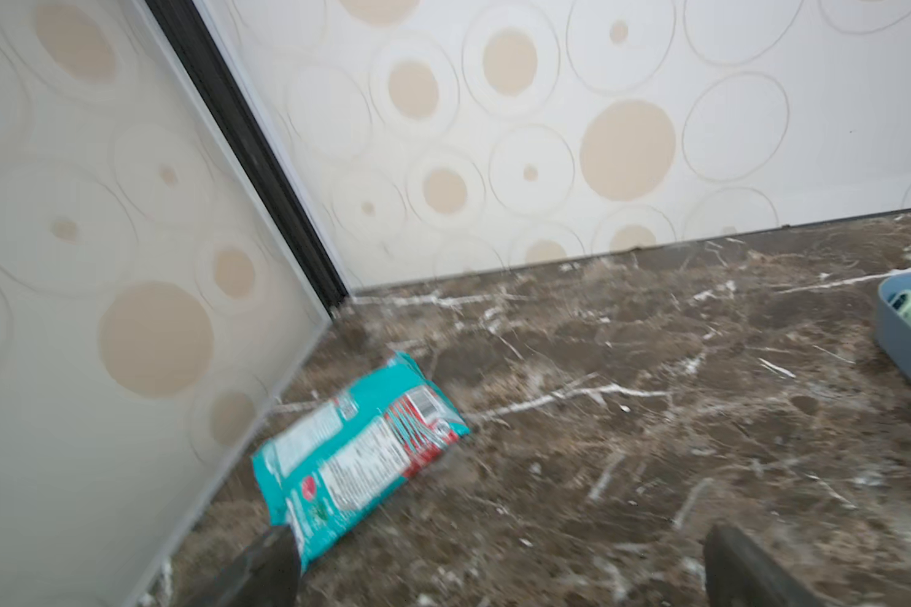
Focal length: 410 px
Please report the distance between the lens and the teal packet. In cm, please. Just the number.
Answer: 32.5
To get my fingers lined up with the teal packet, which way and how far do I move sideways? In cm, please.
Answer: 11.3 to the left
